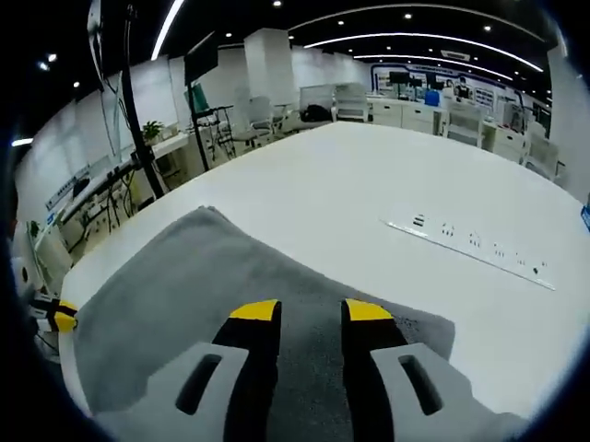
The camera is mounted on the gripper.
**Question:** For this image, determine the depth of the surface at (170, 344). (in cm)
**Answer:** About 11.7 cm.

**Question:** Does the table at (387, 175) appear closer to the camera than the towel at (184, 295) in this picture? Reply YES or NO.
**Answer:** NO.

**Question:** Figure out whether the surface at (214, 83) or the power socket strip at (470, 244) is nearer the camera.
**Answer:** The power socket strip at (470, 244).

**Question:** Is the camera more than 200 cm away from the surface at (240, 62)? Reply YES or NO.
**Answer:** YES.

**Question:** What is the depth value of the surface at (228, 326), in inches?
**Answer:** About 2.9 in.

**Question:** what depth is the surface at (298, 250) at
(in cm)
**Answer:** About 20.9 cm.

